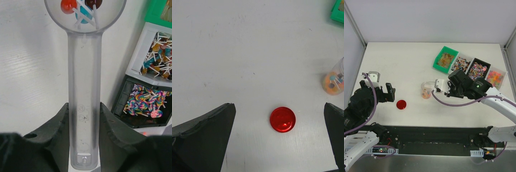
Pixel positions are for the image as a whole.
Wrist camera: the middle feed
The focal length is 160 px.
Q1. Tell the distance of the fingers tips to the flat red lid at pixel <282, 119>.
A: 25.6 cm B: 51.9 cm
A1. A

